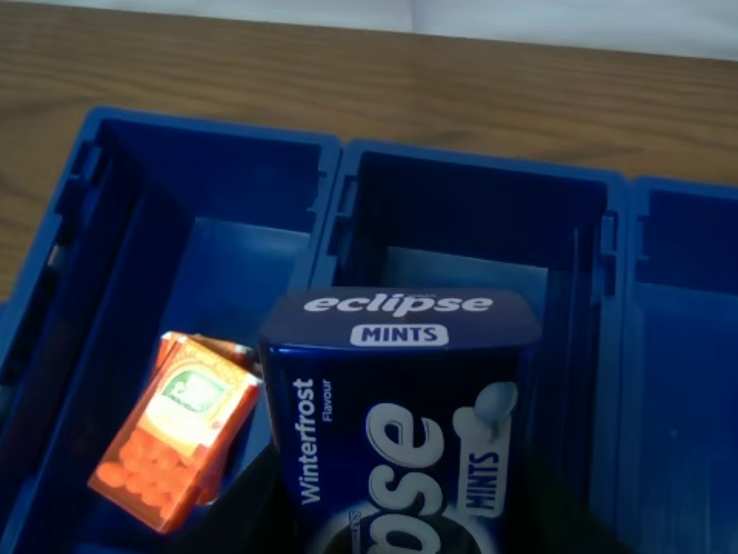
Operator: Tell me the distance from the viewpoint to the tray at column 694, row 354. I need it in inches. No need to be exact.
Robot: 9 in
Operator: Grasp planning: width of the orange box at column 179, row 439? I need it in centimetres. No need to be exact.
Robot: 4 cm
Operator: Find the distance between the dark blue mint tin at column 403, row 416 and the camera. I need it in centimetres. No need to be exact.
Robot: 7 cm
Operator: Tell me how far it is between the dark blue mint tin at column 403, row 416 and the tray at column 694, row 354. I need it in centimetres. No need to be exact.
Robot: 20 cm
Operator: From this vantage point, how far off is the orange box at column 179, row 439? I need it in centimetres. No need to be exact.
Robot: 18 cm
